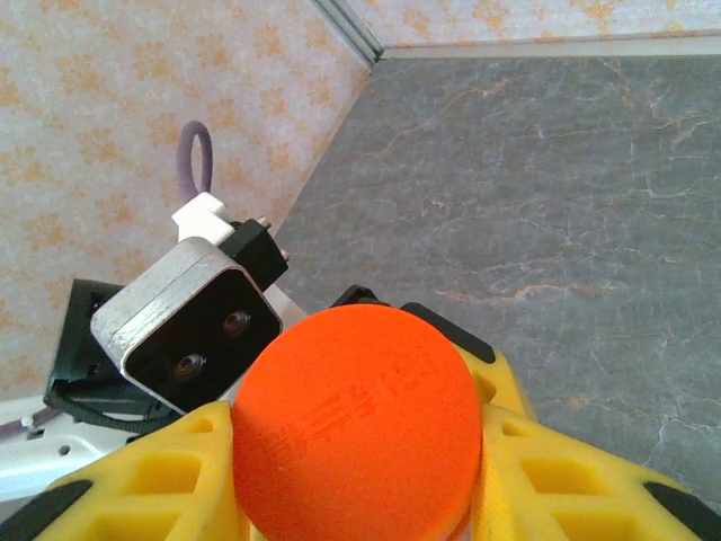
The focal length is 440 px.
Does the cap at (355, 423) appear closer to the camera than pixel (169, 308) in this picture?
(A) No
(B) Yes
-> (B) Yes
depth check: pixel (246, 334) vs pixel (389, 21), which is farther
(A) pixel (389, 21)
(B) pixel (246, 334)
-> (A) pixel (389, 21)
Tell me the distance between pixel (141, 205) and the cap at (355, 423).
(A) 1514 mm
(B) 707 mm
-> (B) 707 mm
